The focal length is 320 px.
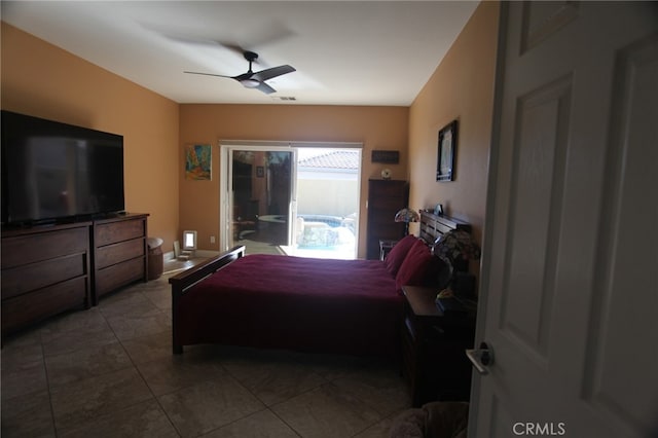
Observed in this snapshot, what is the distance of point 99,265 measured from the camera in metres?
3.33

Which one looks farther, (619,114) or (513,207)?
(513,207)

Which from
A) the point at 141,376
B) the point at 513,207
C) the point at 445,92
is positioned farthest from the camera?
the point at 445,92

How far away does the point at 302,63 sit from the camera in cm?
346

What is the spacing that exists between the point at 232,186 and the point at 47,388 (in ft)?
13.1

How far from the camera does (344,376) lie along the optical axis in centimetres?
222

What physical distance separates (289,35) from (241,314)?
242 centimetres

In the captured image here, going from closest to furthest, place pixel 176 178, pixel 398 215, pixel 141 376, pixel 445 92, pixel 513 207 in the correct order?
pixel 513 207 < pixel 141 376 < pixel 445 92 < pixel 398 215 < pixel 176 178

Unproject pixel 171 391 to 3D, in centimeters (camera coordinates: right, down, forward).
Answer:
(-101, 110, 202)

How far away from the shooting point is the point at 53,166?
2928 millimetres

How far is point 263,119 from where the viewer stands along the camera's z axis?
17.5ft

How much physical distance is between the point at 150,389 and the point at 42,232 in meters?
1.77

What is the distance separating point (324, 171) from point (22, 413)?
466 centimetres

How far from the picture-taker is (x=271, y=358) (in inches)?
95.8

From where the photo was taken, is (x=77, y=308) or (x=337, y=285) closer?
(x=337, y=285)

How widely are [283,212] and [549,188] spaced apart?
16.5 feet

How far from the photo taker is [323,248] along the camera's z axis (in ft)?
19.4

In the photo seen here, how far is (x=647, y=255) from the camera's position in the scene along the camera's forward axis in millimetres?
513

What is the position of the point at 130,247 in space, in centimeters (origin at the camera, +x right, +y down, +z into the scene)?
(-238, 34, 378)

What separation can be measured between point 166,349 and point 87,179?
205 centimetres

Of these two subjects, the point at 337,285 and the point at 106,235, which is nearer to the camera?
the point at 337,285

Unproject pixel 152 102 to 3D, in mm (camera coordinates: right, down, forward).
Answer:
(-2649, -1753, 4750)

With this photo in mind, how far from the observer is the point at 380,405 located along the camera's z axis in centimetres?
194
